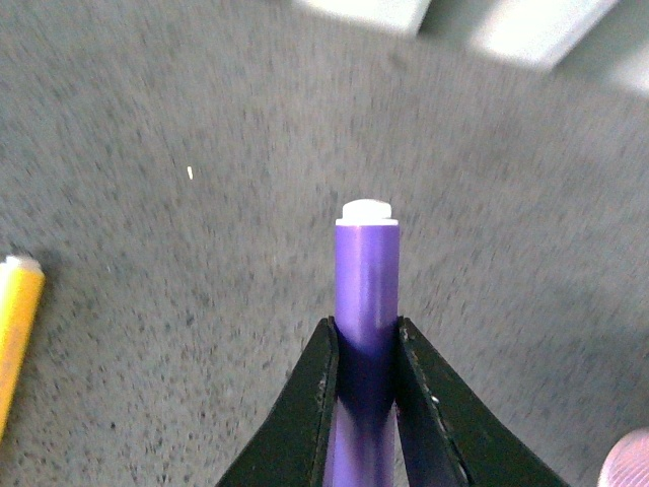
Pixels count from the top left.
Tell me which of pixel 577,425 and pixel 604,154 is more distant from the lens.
pixel 604,154
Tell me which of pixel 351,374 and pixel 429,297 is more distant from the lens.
pixel 429,297
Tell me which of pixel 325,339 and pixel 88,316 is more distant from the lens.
pixel 88,316
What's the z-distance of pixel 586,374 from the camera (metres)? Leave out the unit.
0.238
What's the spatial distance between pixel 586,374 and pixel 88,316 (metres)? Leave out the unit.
0.276
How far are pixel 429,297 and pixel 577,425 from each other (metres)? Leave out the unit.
0.107
